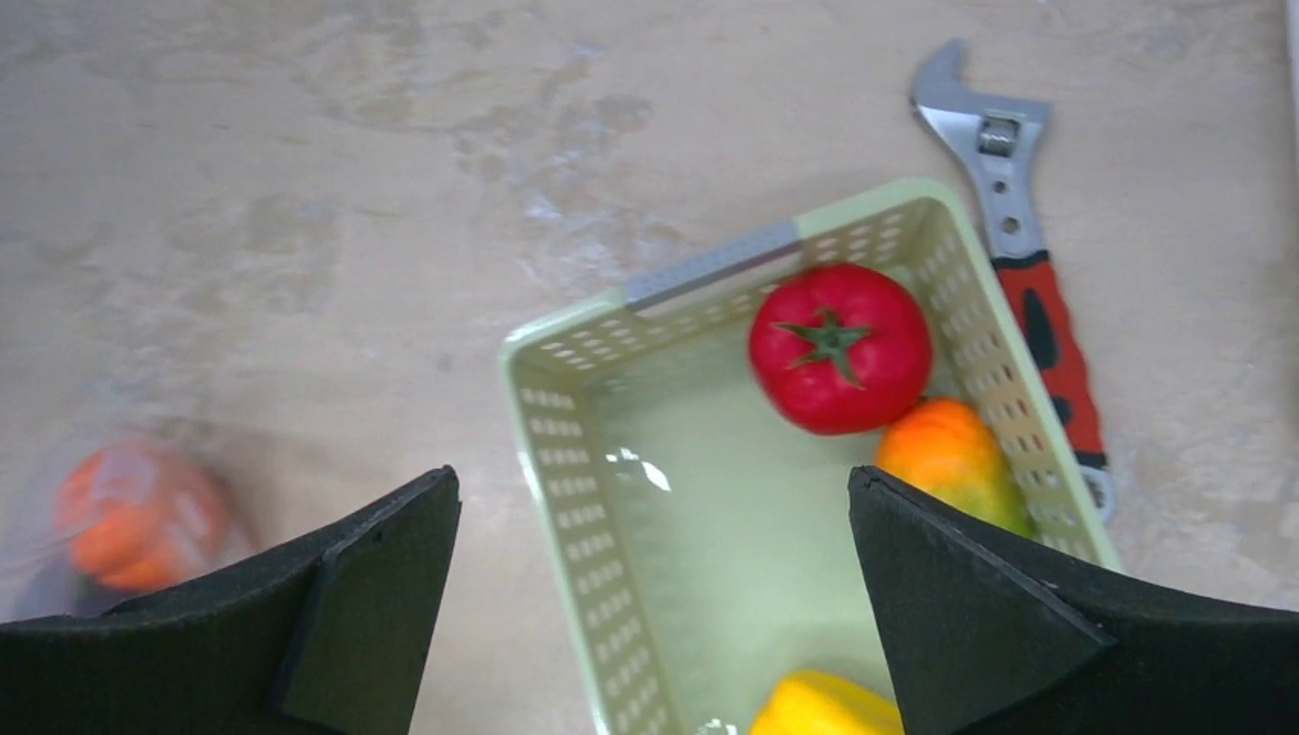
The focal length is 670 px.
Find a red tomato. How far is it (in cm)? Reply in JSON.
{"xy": [841, 351], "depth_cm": 28.3}
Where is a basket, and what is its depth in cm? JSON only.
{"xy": [691, 493], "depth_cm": 35.5}
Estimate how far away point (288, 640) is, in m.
0.081
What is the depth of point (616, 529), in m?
0.354
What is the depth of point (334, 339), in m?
0.416
